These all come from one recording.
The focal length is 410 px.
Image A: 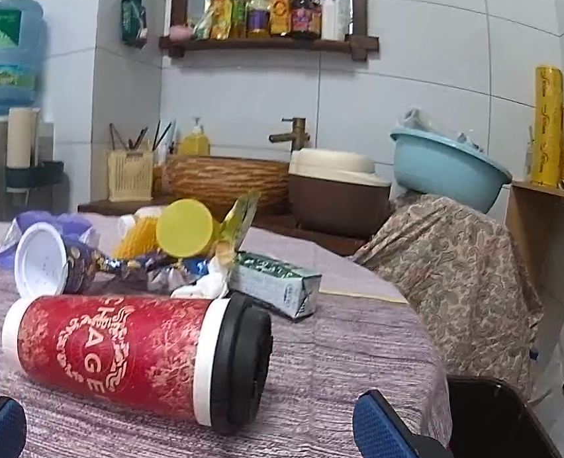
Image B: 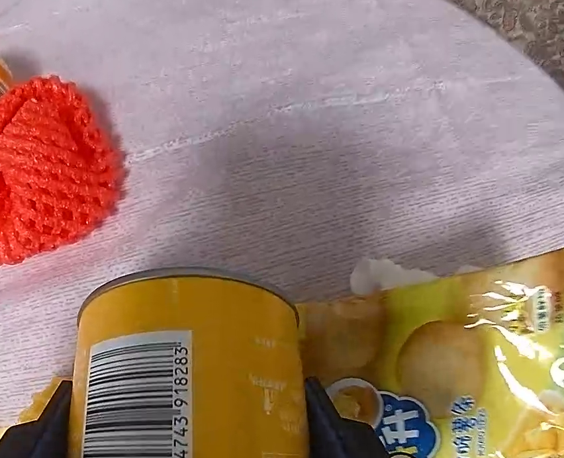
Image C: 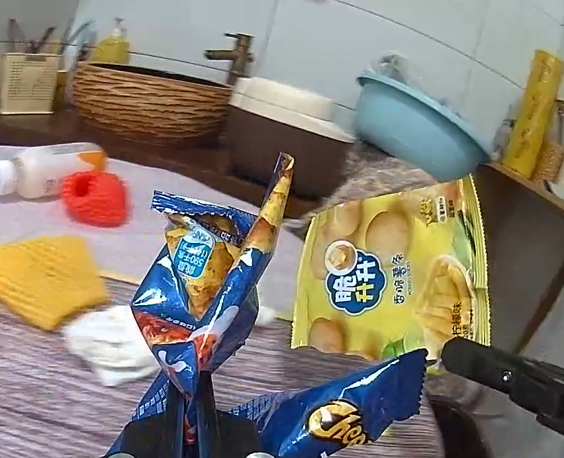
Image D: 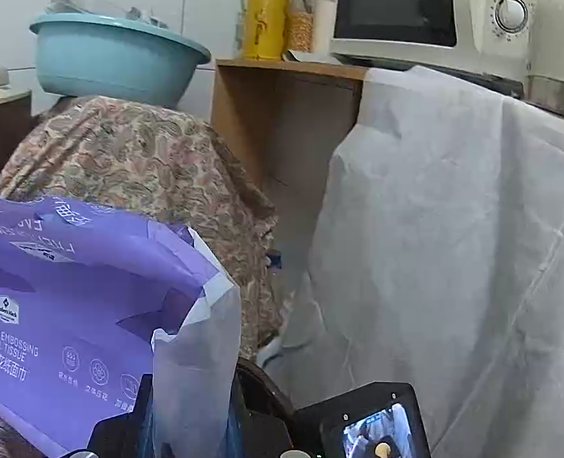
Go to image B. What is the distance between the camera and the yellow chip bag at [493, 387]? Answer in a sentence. The camera is 10.6 cm from the yellow chip bag at [493, 387].
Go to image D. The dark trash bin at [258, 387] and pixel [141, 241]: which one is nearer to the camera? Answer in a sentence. Pixel [141, 241] is closest.
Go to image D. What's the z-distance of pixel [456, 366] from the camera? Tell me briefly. Roughly 35.9 cm.
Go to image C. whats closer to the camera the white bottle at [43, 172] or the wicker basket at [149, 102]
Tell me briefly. the white bottle
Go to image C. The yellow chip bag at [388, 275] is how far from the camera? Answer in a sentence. The depth is 21.8 cm.
